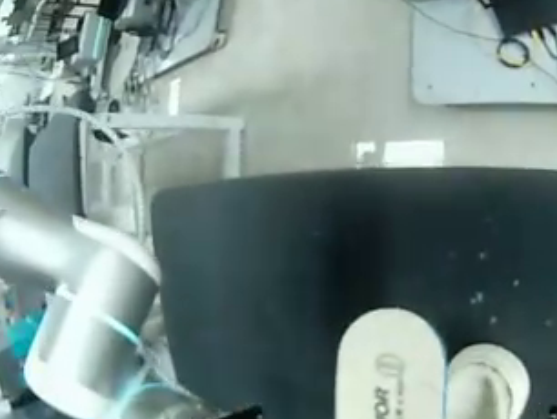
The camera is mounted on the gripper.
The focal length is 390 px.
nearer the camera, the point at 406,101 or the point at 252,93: the point at 406,101
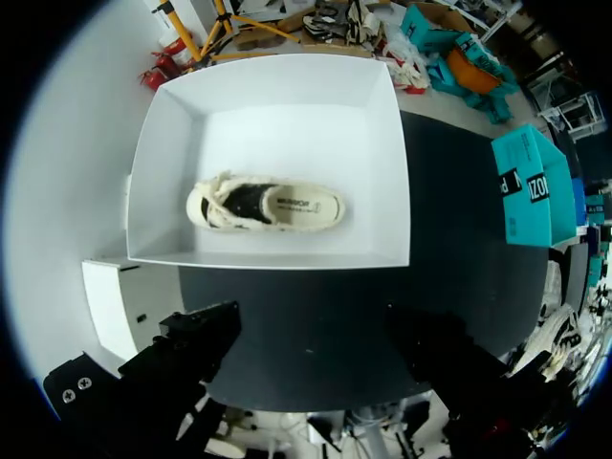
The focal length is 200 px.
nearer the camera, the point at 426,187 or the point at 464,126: the point at 426,187
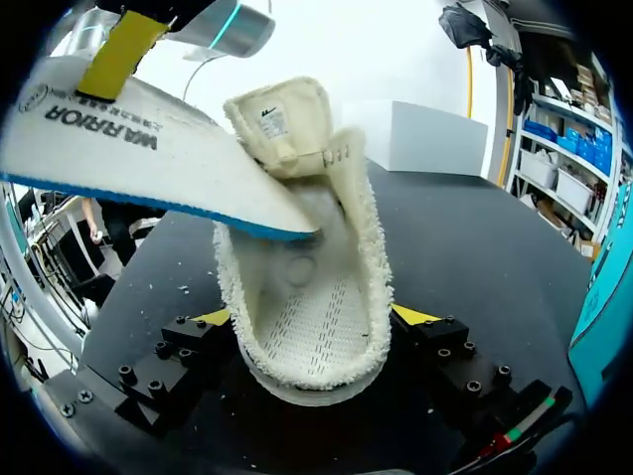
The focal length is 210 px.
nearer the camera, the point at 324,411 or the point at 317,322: the point at 324,411
